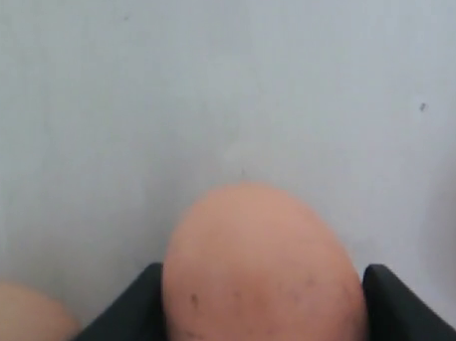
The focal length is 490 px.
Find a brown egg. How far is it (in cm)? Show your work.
Pixel: (264, 301)
Edge pixels: (164, 306), (364, 306)
Size in the image = 364 - 164 = 200 px
Actual size ≈ 3.9 cm
Distance from the camera = focal length × actual size / size in the image = 490 × 3.9 / 200 = 9.6 cm
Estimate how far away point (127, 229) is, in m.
0.131
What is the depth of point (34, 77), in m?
0.126
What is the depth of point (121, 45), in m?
0.129
